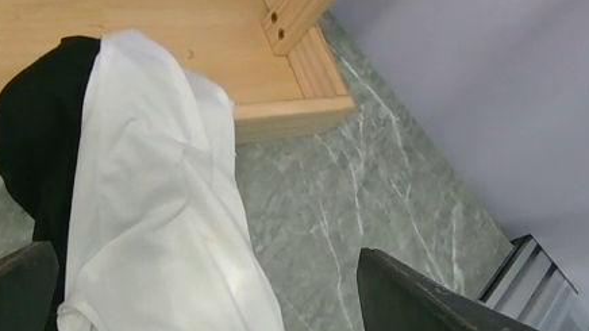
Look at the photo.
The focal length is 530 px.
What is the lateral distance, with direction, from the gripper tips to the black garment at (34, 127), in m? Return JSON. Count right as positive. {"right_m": -0.13}
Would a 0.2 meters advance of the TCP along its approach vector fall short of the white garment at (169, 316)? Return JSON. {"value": false}
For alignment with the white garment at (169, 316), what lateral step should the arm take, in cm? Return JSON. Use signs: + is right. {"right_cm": -4}
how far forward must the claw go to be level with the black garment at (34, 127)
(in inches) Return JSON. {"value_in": 7}
